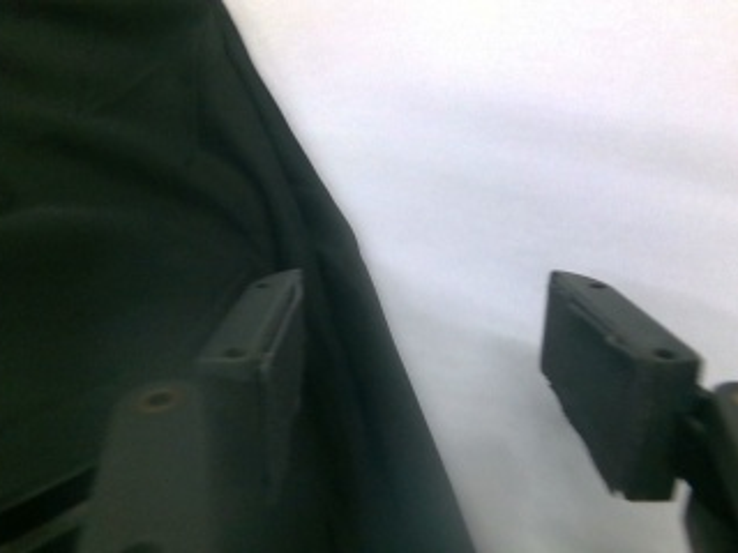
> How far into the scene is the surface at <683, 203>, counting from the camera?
13.8 cm.
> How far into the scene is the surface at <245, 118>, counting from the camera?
17.0 cm.
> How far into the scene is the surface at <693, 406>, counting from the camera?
6.9 cm.
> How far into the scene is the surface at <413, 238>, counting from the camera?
15.0 cm.
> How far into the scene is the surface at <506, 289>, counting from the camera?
14.0 cm.
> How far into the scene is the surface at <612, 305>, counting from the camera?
8.5 cm.
